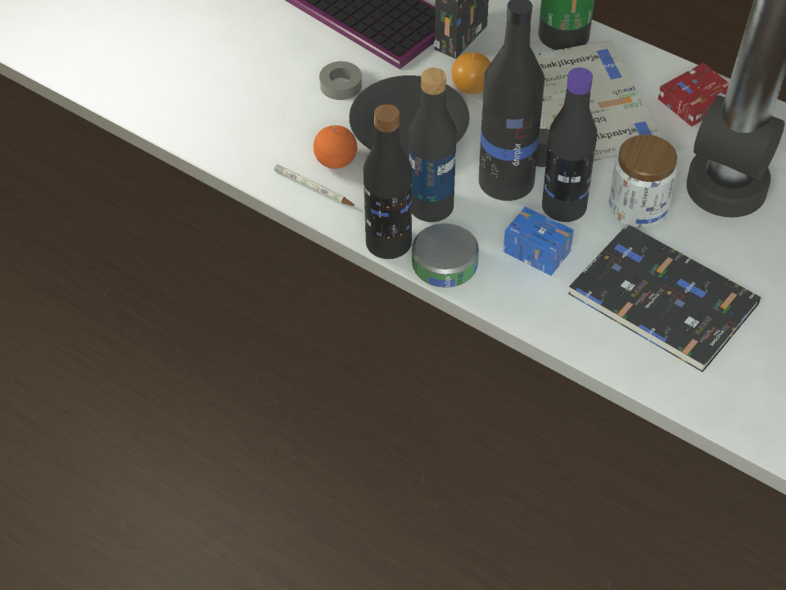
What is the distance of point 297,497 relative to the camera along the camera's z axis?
2.360 m

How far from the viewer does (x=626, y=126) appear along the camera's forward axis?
2014mm

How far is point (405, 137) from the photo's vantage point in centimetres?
201.3

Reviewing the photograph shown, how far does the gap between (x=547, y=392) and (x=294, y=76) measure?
2.430ft

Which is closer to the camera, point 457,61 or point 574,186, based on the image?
point 574,186

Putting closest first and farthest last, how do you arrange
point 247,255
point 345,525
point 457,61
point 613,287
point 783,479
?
point 783,479
point 613,287
point 457,61
point 345,525
point 247,255

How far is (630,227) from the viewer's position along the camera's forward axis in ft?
6.203

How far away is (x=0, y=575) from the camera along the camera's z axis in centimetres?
227.6

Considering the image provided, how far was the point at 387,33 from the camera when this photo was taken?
2130mm

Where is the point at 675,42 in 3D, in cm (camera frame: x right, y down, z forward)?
(59.3, -52.9, 304.8)

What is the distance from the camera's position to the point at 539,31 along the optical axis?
2.136 meters

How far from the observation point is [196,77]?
6.886ft

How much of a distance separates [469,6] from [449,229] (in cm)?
39.3

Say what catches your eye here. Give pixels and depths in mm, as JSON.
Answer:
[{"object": "book", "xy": [665, 297], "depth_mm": 1817}, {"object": "bottle", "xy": [432, 151], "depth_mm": 1816}]

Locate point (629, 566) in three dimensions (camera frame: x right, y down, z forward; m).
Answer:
(0.370, 0.425, 2.277)

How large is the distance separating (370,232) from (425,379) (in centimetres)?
69.5

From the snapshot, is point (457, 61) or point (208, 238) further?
point (208, 238)

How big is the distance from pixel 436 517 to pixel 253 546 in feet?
0.972
